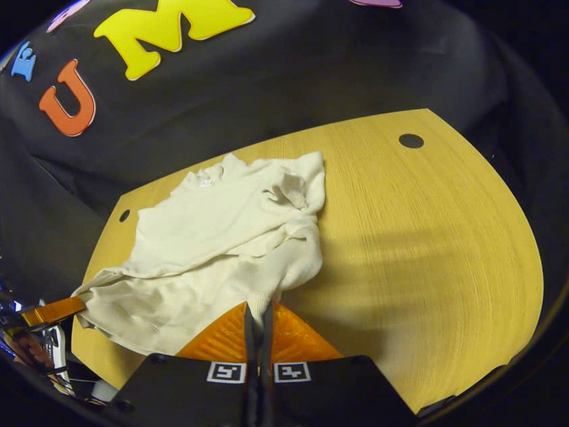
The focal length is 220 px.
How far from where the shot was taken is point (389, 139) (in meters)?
0.407

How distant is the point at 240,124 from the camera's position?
20.06 inches

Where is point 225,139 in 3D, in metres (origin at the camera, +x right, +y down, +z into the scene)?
(-0.160, -0.235, 0.548)

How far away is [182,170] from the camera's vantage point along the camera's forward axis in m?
0.636

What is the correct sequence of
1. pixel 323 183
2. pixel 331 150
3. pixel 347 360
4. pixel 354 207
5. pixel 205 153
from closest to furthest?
1. pixel 347 360
2. pixel 354 207
3. pixel 323 183
4. pixel 331 150
5. pixel 205 153

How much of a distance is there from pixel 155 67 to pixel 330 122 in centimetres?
47.6

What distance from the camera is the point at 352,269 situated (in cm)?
26.8

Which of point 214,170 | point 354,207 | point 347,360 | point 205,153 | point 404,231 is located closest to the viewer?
point 347,360

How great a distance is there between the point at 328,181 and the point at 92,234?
1.058 metres

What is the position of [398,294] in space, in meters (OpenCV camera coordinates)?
(0.145, 0.112, 0.225)

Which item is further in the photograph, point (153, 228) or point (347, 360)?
point (153, 228)

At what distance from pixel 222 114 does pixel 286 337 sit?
0.548 metres

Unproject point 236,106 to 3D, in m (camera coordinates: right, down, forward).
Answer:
(-0.112, -0.300, 0.462)

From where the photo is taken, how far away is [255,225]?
326mm

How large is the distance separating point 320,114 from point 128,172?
68.3 centimetres

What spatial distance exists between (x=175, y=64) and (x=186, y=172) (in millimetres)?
370

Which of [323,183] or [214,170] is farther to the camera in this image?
[214,170]

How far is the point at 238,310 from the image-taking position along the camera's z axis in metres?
0.121

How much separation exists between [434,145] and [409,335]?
39.9 cm

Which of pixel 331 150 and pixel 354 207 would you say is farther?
pixel 331 150

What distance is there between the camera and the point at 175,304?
282mm

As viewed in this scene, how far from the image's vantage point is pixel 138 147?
0.538 m

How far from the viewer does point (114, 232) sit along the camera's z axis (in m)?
0.539
